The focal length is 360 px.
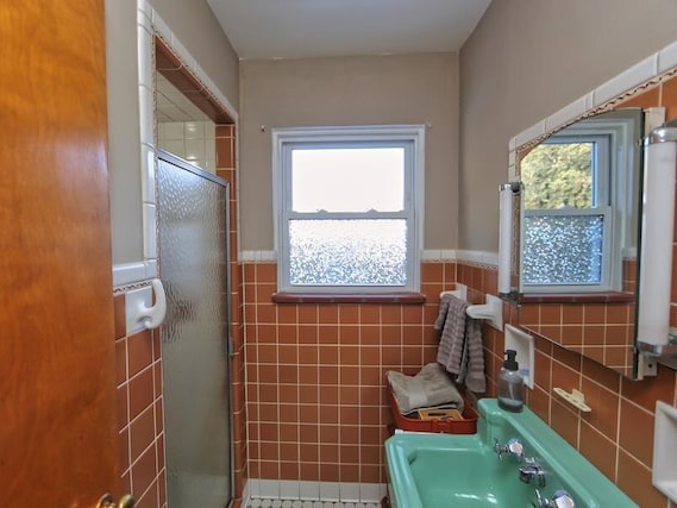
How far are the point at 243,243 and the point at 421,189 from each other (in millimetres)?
1023

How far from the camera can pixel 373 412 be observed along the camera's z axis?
1.96 meters

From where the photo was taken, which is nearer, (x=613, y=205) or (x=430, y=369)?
(x=613, y=205)

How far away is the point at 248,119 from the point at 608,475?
6.53 ft

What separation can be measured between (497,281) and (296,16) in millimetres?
1419

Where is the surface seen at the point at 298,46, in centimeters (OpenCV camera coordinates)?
(-21, -106, 181)

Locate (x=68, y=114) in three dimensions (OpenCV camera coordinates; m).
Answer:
(-0.45, -0.23, 0.57)

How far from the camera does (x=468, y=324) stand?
1.63 m

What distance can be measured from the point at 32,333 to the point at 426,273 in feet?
5.70

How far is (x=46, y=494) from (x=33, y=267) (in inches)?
13.6

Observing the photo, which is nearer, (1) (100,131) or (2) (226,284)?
(1) (100,131)

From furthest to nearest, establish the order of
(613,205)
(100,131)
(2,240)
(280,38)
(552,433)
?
(280,38) > (552,433) > (613,205) > (100,131) > (2,240)

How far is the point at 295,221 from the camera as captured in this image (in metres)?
2.01

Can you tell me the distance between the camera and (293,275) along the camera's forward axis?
201 centimetres

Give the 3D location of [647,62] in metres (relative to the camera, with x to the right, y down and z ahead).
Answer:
(0.63, -0.39, 0.76)

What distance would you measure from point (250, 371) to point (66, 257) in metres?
1.57

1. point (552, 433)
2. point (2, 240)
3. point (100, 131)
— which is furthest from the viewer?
point (552, 433)

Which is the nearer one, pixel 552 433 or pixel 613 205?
pixel 613 205

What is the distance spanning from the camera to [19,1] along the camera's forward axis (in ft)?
1.58

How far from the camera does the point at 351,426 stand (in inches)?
77.5

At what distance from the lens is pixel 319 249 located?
2.02 m

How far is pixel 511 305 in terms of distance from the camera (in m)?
1.32

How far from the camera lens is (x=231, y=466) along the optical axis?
1.86 m
